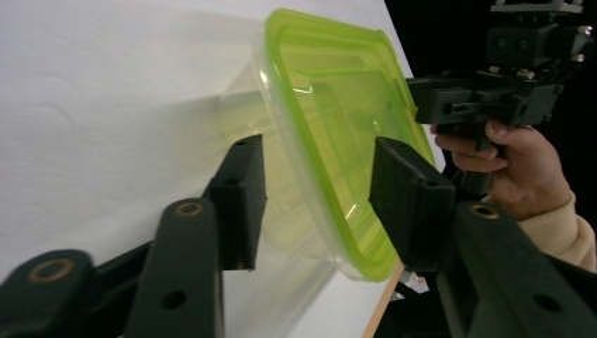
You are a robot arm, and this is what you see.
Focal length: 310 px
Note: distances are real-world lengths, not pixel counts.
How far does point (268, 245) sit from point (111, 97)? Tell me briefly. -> Looks like 89 millimeters.
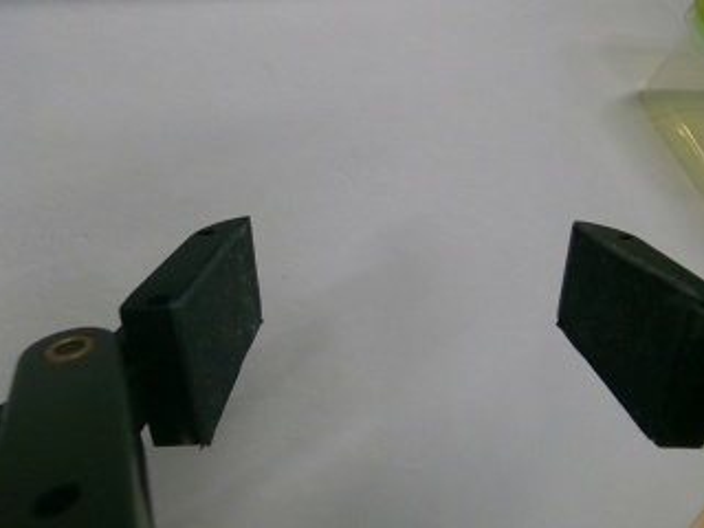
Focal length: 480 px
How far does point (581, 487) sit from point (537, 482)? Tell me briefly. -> Looks like 16 millimeters.
